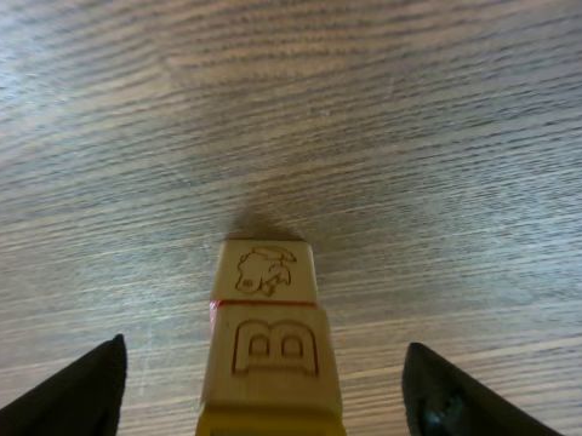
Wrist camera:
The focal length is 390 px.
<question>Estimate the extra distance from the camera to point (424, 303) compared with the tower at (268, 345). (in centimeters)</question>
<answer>5.4</answer>
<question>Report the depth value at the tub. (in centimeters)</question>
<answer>Not in frame</answer>
